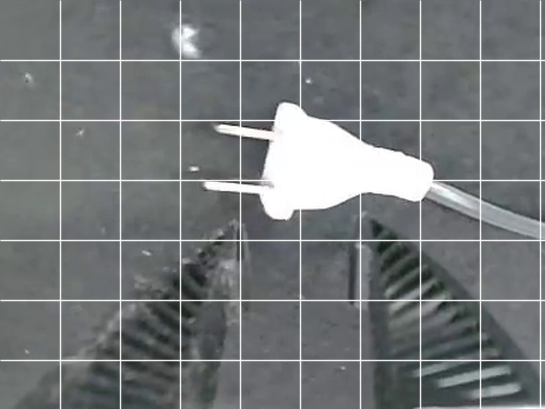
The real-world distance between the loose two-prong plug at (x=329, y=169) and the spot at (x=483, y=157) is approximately 4cm.
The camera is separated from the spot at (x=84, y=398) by 9cm.
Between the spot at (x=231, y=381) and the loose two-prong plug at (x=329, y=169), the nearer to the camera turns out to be the loose two-prong plug at (x=329, y=169).
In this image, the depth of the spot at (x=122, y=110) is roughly 13cm.
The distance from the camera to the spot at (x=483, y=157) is 15cm.
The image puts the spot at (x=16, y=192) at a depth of 14cm.
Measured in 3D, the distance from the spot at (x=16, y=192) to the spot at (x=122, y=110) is 3cm.
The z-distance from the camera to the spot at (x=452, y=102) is 14cm.
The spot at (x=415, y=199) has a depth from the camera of 15cm.
